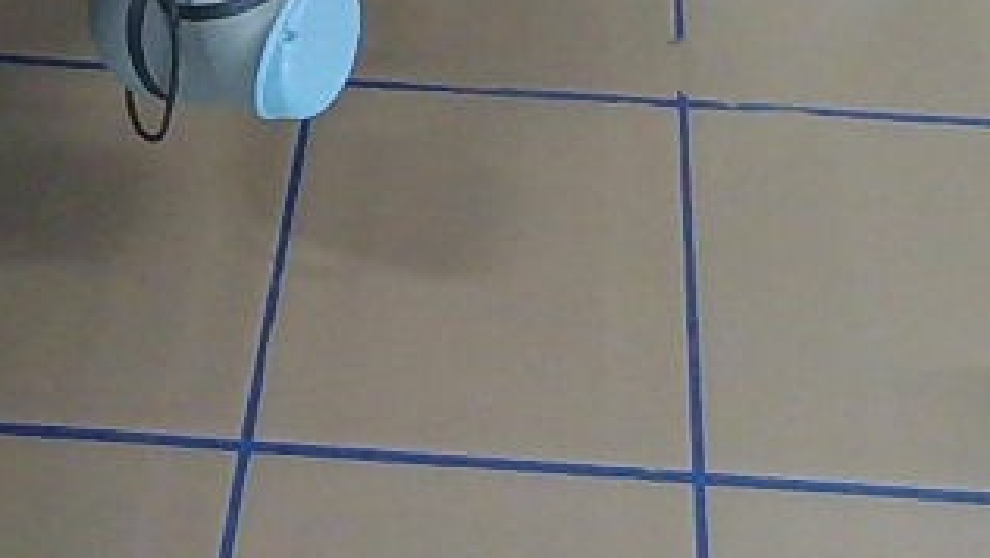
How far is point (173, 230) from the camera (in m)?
1.147
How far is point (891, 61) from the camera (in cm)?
126.9
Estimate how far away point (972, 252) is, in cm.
112.9
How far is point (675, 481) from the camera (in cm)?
100.2
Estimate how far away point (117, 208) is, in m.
1.159
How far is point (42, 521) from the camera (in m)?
0.981
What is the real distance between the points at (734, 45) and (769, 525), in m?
0.526
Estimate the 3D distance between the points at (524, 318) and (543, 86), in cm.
27.6
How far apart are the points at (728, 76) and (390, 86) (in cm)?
37.0
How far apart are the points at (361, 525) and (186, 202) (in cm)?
37.4
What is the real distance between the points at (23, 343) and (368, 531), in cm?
37.4
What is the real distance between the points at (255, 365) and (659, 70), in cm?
53.4
